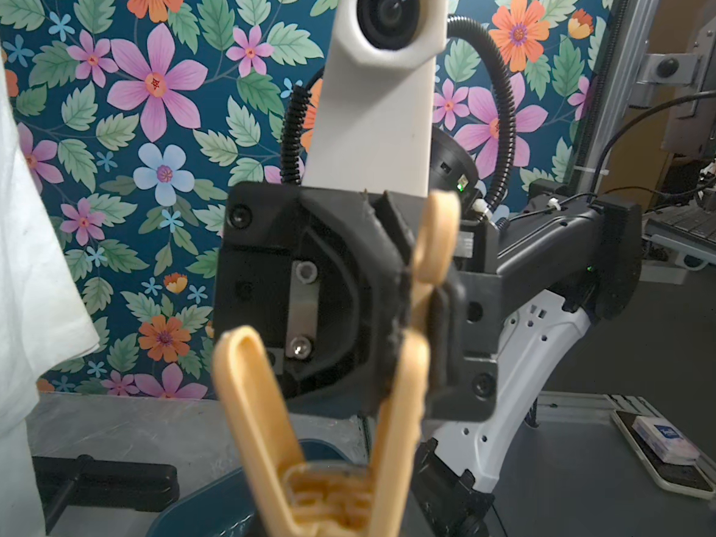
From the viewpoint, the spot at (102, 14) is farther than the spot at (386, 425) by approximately 452 millimeters.
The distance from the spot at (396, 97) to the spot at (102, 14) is 574 millimeters.
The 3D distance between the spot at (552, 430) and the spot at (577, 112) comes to 522 millimeters.
